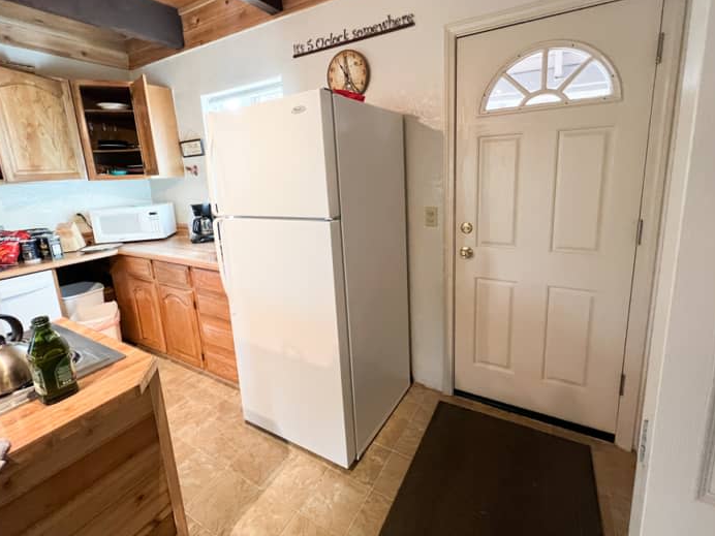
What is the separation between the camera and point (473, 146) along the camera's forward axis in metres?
1.87

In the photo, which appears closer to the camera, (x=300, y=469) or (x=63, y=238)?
(x=300, y=469)

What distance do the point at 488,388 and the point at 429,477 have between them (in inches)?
27.2

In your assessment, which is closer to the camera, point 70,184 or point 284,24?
point 284,24

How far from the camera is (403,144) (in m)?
2.05

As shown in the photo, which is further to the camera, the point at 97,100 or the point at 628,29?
the point at 97,100

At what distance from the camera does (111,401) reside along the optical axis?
938 mm

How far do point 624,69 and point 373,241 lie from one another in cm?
129

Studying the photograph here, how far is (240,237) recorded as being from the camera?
1776 mm

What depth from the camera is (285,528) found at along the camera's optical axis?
1.50 m

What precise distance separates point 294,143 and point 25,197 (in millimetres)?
2648

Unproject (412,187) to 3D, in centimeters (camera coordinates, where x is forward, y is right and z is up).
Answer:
(211, 33, 47)

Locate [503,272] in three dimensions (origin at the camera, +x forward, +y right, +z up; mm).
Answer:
(1943, 795, -21)

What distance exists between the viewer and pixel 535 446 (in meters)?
1.82

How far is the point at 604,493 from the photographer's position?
1.55 metres

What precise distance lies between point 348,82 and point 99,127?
7.68 ft

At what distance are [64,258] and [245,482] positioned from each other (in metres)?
2.11

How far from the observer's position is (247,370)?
2.00m

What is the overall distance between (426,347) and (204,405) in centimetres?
146

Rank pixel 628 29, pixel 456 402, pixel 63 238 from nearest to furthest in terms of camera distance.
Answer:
pixel 628 29 < pixel 456 402 < pixel 63 238

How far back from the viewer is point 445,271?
6.88 feet

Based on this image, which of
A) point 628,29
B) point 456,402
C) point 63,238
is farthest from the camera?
point 63,238

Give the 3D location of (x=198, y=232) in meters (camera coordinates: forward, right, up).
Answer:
(2.95, -1.28, 0.29)
